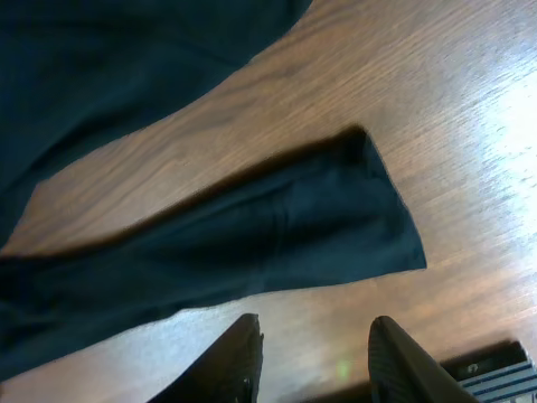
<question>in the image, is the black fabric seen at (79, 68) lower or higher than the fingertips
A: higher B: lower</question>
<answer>A: higher</answer>
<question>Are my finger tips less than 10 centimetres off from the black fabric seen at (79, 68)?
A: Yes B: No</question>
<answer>B: No</answer>
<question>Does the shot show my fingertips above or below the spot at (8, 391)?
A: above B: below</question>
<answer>A: above</answer>
